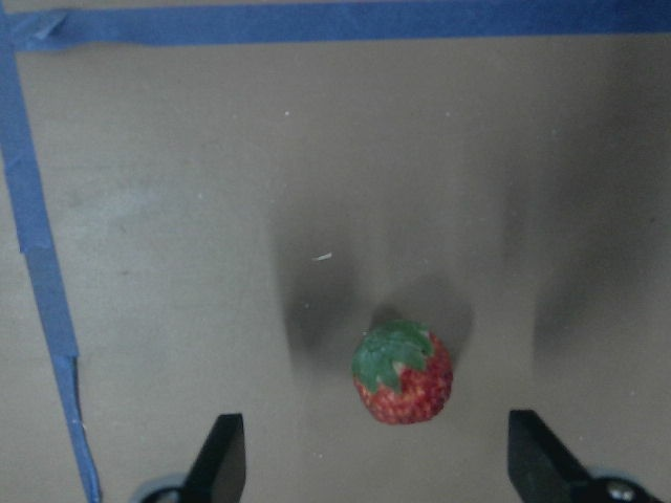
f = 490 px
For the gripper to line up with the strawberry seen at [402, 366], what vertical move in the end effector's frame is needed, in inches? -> up: 1.0
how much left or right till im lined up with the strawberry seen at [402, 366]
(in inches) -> right: 0.3
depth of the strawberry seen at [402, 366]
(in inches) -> 5.8
